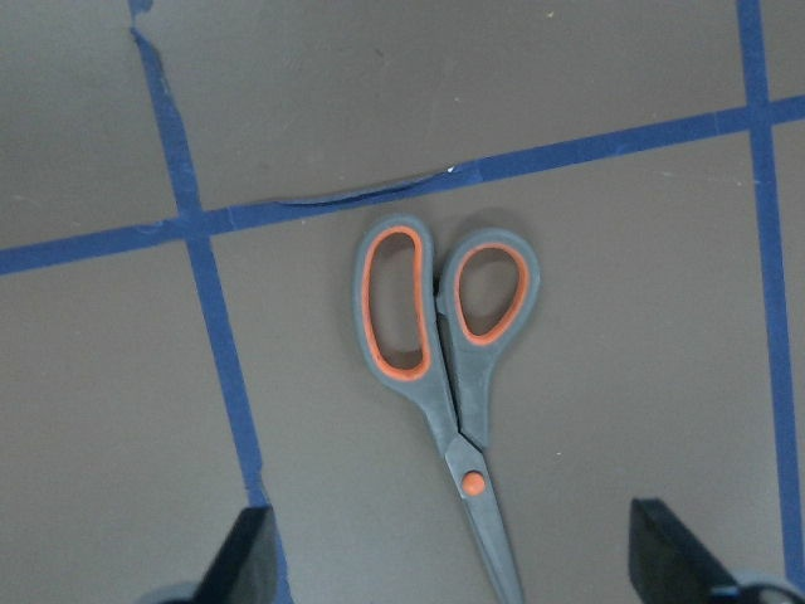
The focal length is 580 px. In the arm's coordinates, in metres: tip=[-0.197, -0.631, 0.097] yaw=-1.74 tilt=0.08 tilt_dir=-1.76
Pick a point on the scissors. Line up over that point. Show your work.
Scissors: pixel (440, 395)
Where the gripper would land: (417, 413)
Error right in the picture ≈ 0.010 m
Error up in the picture ≈ 0.009 m
Picture right, in the arm's axes = (cos(yaw), sin(yaw)) = (cos(-1.74), sin(-1.74)) = (-0.168, -0.986)
Picture up, in the arm's axes = (-sin(yaw), cos(yaw)) = (0.986, -0.168)
Move = error right * picture right + error up * picture up = 0.010 * (-0.168, -0.986) + 0.009 * (0.986, -0.168) = (0.007, -0.011) m
Goal = tip + move = (-0.197, -0.631) + (0.007, -0.011) = (-0.190, -0.642) m
Distance to move = sqrt(0.007^2 + (-0.011)^2) = 0.013 m
Already lined up (within 0.02 m)? 0.013 < 0.02, so yes
